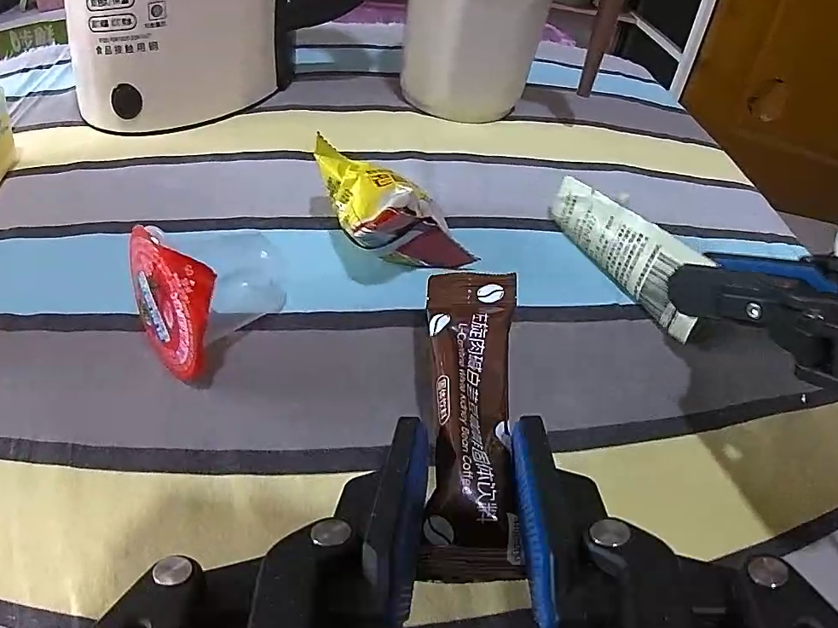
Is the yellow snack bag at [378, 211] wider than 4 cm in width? no
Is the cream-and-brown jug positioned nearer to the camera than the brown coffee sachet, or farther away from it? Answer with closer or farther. farther
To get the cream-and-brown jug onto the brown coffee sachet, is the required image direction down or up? down
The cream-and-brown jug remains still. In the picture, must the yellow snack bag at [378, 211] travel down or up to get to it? up
